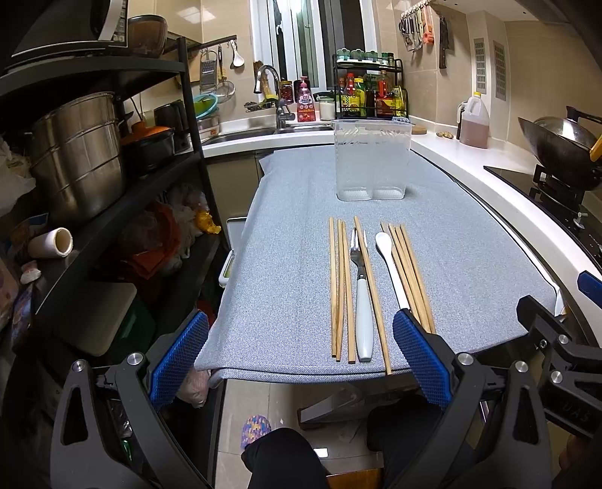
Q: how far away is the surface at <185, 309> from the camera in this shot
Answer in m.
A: Around 0.639 meters
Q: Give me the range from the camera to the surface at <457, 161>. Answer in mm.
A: Around 487 millimeters
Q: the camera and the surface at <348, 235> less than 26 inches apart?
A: Yes
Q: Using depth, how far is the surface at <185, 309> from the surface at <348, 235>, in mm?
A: Around 568 millimeters
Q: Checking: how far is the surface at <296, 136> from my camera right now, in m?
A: Around 0.806 meters
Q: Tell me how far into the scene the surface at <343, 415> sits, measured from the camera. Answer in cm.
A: Around 61.0 centimeters
